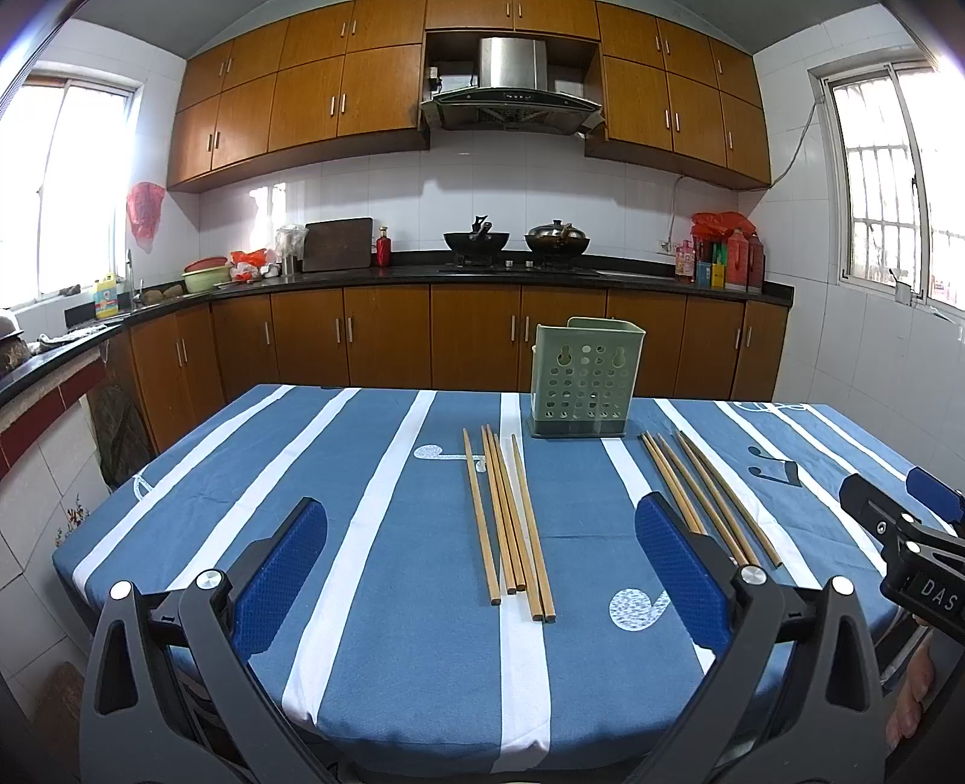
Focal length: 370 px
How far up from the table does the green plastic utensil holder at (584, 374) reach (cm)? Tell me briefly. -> I'd say 14.2 centimeters.
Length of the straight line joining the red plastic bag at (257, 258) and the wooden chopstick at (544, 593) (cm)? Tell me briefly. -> Estimated: 234.4 centimeters.
